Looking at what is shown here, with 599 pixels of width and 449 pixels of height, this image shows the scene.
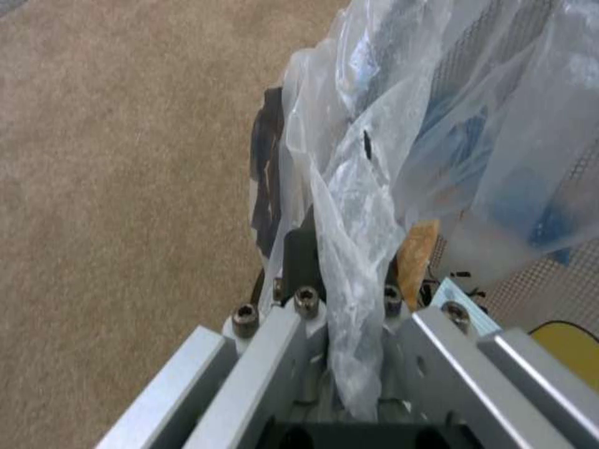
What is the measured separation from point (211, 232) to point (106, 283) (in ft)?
0.37

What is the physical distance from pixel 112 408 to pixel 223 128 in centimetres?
28.1

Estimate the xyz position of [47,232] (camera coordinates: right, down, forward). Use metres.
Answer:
(-0.268, 0.004, 0.319)

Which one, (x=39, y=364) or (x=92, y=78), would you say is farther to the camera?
(x=92, y=78)

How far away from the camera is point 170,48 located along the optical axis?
0.46 metres

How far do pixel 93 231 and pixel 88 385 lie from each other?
0.13 metres

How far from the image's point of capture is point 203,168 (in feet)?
1.28

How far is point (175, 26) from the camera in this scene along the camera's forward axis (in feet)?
1.60

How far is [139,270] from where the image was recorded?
32.1cm

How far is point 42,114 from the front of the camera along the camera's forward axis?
367mm

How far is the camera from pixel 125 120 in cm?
39.1

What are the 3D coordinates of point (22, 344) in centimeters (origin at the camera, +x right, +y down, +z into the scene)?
(-25.1, 7.9, 27.2)

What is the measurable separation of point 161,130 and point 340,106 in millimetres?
349

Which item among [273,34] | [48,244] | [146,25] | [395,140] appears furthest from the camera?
[273,34]

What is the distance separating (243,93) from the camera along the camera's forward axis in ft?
1.51

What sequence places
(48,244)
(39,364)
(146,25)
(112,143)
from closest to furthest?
(39,364) < (48,244) < (112,143) < (146,25)

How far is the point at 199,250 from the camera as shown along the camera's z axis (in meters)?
0.34

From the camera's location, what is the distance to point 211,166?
394 mm

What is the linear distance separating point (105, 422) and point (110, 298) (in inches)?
3.48

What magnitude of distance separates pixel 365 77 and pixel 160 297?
278mm

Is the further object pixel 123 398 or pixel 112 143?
pixel 112 143

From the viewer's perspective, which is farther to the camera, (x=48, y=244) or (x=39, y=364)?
(x=48, y=244)

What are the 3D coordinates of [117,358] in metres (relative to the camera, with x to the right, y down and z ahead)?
(-0.170, 0.092, 0.282)
